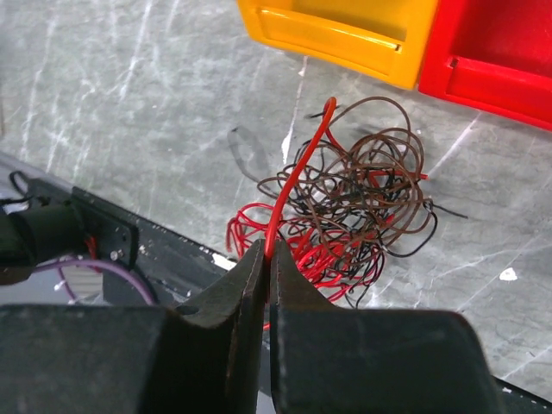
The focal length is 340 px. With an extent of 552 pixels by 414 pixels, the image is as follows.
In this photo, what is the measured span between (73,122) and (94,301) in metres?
0.222

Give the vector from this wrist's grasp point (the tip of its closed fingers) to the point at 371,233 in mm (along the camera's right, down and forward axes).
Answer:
(67, 1, 85)

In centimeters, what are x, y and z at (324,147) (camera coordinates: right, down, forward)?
(3.1, -4.3, 25.1)

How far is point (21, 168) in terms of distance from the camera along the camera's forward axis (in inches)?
18.14

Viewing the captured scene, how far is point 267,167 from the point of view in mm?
283

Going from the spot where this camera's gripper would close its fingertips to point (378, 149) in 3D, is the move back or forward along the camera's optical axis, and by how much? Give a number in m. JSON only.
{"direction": "forward", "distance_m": 0.084}

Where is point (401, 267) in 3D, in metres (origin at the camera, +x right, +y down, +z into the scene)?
(0.087, 0.045, 0.247)

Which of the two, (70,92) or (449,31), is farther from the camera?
(70,92)

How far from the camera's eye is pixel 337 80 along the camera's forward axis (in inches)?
9.56

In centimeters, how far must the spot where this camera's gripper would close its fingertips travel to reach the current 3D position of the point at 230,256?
17.8

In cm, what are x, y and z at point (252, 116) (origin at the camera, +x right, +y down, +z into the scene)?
(-2.5, -7.4, 28.1)

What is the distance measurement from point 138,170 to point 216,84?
0.132m

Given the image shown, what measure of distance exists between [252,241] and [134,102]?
0.187 metres

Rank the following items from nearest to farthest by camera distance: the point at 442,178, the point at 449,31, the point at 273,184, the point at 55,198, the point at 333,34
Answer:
the point at 449,31
the point at 333,34
the point at 442,178
the point at 273,184
the point at 55,198

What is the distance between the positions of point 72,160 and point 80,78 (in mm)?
97

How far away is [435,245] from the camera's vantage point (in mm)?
233

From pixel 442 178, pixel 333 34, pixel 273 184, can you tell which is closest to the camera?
pixel 333 34

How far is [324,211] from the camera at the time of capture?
0.247 meters

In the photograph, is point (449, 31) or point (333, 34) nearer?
point (449, 31)

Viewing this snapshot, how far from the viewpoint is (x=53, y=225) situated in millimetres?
365

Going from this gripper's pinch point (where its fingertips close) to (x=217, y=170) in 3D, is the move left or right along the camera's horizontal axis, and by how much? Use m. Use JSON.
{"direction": "left", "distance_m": 0.053}

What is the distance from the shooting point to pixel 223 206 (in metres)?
0.312

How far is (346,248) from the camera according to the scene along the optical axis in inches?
9.63

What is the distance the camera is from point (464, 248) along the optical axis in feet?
0.738

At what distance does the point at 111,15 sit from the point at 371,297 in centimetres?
36.0

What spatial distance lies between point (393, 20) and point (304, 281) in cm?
19.8

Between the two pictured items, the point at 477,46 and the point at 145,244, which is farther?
the point at 145,244
